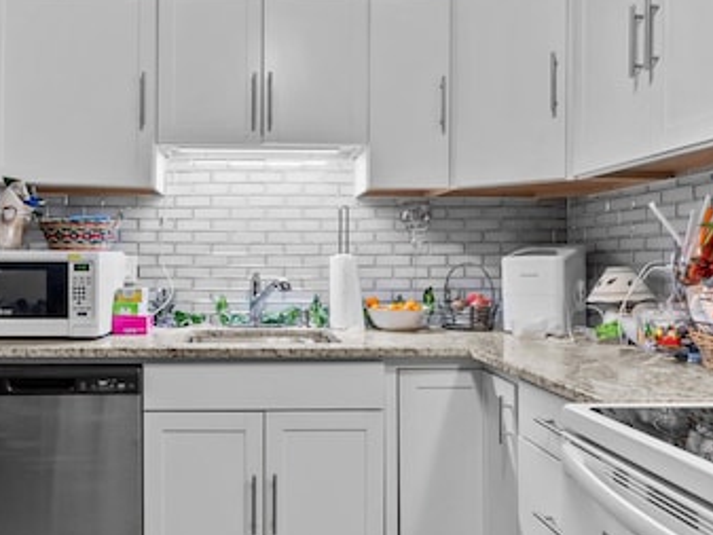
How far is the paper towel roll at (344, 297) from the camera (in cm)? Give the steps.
Edge pixels: (343, 253), (346, 332)
Real span ≈ 30.9 cm
Apparent span = √((346 − 343)² + (332 − 253)²) = 79 px
Focal length ≈ 810 px
Depth = focal length × real span ÷ apparent span = 810 × 30.9 ÷ 79 = 316.8 cm
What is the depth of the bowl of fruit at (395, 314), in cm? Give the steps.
Edge pixels: (364, 312), (427, 316)
Real span ≈ 23.8 cm
Apparent span = √((427 − 364)² + (316 − 312)²) = 63 px
Depth = focal length × real span ÷ apparent span = 810 × 23.8 ÷ 63 = 306.0 cm
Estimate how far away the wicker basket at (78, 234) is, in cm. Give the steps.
Edge pixels: (41, 232), (118, 232)
Real span ≈ 28.2 cm
Apparent span = 118 − 41 = 77 px
Depth = focal length × real span ÷ apparent span = 810 × 28.2 ÷ 77 = 296.6 cm
